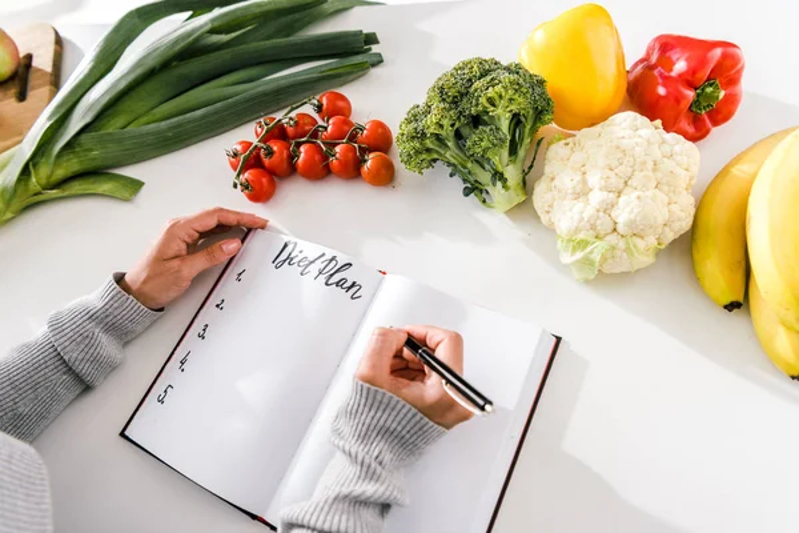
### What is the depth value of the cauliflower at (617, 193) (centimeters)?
approx. 68.3 centimeters

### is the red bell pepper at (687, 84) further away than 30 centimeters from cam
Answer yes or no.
yes

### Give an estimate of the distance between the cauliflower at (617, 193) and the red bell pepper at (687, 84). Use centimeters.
approx. 14.3 centimeters

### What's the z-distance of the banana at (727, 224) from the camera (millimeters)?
approx. 680 millimeters

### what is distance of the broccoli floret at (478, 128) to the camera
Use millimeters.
approx. 698 millimeters

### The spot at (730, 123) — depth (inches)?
approx. 30.3 inches

